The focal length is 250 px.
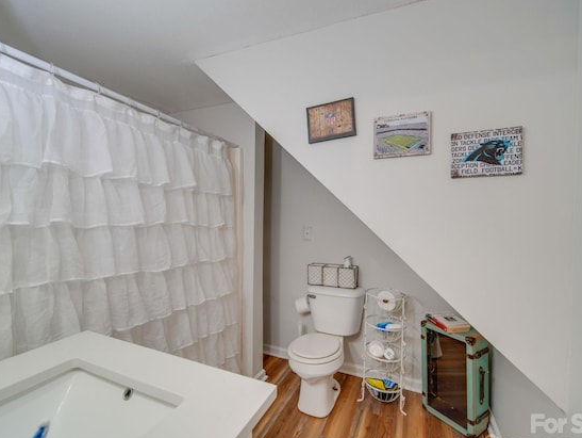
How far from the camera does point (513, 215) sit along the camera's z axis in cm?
90

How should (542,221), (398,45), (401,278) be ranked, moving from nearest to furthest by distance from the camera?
(542,221)
(398,45)
(401,278)

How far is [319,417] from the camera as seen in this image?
1.55m

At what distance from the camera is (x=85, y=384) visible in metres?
0.71

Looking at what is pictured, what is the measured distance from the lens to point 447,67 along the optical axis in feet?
3.30

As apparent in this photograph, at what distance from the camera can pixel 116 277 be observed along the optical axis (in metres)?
1.16

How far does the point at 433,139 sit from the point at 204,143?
134 cm

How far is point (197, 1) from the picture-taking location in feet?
3.57

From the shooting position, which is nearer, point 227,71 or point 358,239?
point 227,71

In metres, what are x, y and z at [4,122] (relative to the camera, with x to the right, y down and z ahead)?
(-0.93, -0.31, 0.85)

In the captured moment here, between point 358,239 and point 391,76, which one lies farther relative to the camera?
point 358,239

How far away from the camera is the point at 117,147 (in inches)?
46.5

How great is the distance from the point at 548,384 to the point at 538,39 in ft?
4.05

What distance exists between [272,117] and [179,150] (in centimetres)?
58

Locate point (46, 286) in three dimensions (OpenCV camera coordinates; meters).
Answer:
(-0.89, 0.25, 0.94)

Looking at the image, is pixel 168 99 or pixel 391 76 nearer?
pixel 391 76

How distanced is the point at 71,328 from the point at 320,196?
5.62 ft

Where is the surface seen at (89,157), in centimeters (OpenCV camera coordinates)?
(-85, -26, 109)

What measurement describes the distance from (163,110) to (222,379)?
231cm

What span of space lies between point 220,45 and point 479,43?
4.01 feet

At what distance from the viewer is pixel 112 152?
116 cm

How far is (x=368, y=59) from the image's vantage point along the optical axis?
1.14m

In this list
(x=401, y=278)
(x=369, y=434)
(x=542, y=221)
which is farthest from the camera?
(x=401, y=278)
